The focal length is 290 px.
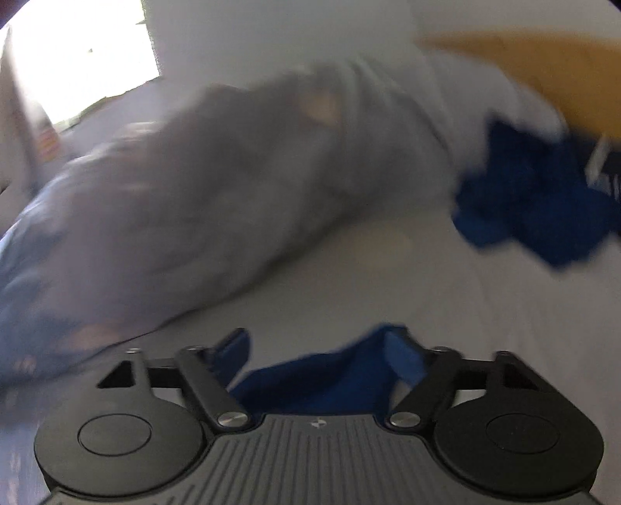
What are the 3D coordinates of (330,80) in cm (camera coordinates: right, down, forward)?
(1.7, -32.2, 43.4)

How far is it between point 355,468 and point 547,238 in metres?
0.406

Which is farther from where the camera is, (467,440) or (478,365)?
(478,365)

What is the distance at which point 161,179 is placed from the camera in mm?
349

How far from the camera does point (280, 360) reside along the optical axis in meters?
0.291

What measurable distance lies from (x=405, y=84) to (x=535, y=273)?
0.375m

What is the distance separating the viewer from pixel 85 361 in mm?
357

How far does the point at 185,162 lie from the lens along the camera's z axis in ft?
1.174

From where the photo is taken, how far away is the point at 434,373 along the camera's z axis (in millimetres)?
80

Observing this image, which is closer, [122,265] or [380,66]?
[122,265]

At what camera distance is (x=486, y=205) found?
40.5 centimetres

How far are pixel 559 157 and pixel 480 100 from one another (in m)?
0.187

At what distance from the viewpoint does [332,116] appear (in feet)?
1.381

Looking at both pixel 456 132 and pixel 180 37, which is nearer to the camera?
pixel 456 132

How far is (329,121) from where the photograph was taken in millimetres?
419

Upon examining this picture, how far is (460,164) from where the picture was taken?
0.457 m

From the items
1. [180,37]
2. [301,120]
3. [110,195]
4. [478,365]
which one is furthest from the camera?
[180,37]

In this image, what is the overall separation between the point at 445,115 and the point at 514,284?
32.5cm

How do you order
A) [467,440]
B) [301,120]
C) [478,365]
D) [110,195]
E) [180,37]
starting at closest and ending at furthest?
[467,440] → [478,365] → [110,195] → [301,120] → [180,37]

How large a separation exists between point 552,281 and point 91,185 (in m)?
0.638

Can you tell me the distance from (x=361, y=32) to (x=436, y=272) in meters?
0.948

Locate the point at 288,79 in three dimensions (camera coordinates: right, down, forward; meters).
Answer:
(-0.056, -0.316, 0.418)

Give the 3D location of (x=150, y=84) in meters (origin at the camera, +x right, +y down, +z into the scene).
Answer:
(-0.585, -0.620, 0.723)
